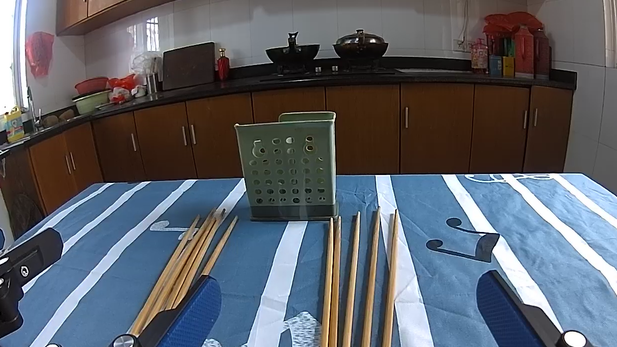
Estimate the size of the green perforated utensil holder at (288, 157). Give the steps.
Real span: about 15.6 cm
Edges: (285, 113), (287, 220)
Span in the image = sqrt((287 - 285)^2 + (220 - 113)^2) = 107 px
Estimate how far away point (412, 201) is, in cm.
49.1
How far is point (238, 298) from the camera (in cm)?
28.6
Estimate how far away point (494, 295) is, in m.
0.092
